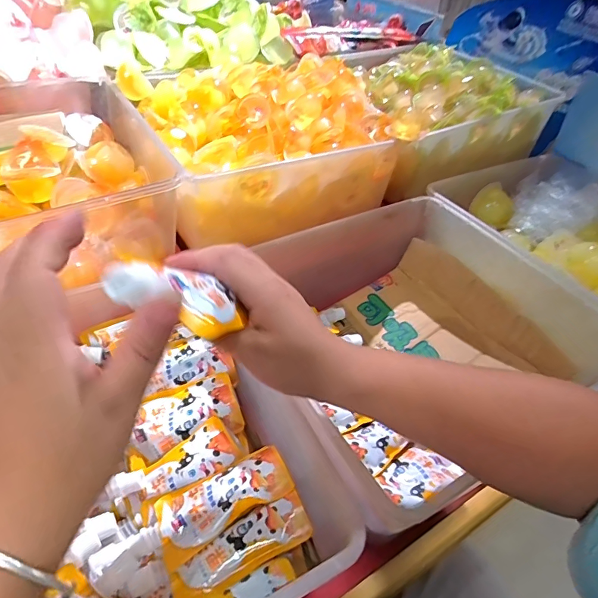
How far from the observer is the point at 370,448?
14.75 inches

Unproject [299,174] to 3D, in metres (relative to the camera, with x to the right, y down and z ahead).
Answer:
(0.000, -0.133, 0.452)

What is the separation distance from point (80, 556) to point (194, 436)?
4.45 inches

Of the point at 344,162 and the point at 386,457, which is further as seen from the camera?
the point at 344,162

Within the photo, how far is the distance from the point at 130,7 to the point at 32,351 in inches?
25.20

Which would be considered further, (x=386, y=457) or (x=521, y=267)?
(x=521, y=267)

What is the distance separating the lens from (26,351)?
16.3cm

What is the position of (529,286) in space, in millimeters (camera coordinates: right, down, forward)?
(250, -13, 459)

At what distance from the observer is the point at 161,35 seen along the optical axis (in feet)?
2.085

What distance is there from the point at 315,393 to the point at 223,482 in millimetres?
133

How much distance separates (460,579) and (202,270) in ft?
1.857

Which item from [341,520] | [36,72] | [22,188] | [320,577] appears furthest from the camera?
[36,72]

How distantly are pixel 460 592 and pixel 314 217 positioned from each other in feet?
1.685

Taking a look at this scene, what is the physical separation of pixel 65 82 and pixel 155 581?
57.0 centimetres

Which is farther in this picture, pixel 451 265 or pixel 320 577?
pixel 451 265

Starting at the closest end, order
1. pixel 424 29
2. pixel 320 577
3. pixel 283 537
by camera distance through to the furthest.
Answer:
pixel 320 577 < pixel 283 537 < pixel 424 29

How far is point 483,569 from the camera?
22.28 inches

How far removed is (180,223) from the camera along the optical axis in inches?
18.86

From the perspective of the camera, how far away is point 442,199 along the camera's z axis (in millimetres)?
530

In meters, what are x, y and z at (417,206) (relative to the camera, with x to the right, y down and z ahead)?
(0.151, -0.117, 0.537)

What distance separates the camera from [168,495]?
34.3cm

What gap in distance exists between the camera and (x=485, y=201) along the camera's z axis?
0.648 meters

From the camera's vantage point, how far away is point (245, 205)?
1.444 feet
